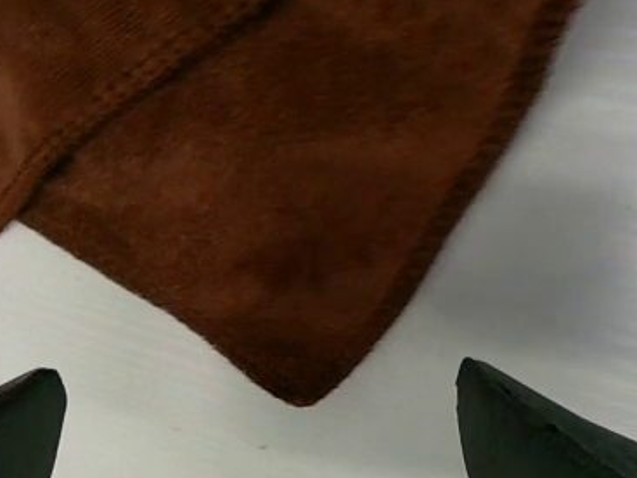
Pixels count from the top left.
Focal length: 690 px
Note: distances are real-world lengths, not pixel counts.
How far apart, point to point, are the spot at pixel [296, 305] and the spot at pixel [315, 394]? 2.8 centimeters
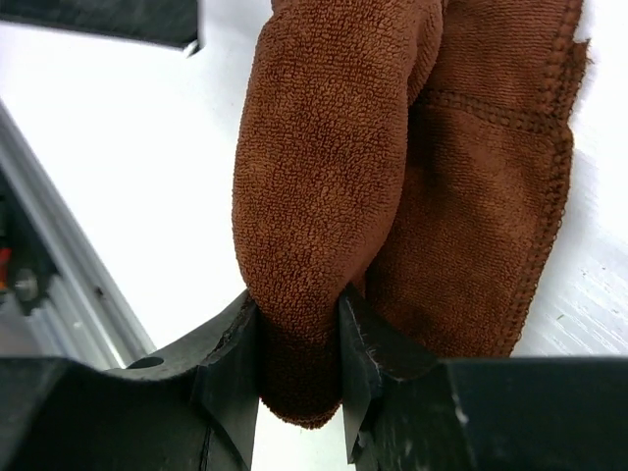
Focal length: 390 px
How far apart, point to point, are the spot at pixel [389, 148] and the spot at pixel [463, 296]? 7.4 centimeters
